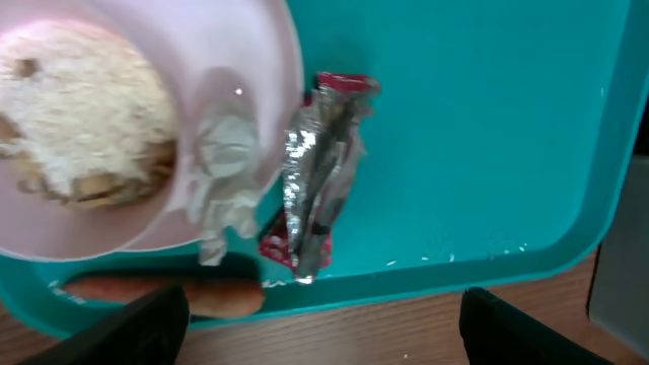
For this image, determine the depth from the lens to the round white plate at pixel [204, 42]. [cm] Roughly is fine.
Estimated at 17 cm.
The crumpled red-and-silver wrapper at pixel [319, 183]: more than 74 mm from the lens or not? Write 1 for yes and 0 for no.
1
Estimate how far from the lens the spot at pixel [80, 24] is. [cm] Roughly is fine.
About 16 cm.
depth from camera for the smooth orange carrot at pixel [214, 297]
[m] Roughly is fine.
Looks like 0.21 m.
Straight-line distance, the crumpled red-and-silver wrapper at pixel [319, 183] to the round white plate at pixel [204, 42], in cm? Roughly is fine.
roughly 10 cm
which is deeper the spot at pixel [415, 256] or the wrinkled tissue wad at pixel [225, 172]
The spot at pixel [415, 256] is farther.
